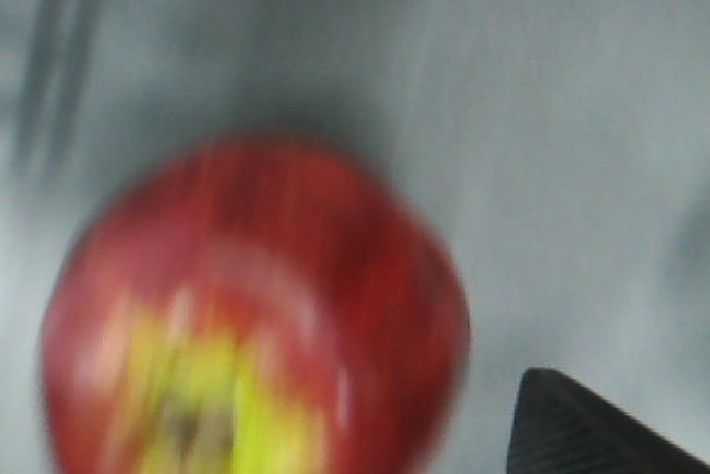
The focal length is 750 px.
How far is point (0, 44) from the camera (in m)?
0.17
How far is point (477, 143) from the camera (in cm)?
16.2
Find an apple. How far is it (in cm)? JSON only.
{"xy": [256, 334], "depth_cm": 11.7}
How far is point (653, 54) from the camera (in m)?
0.15
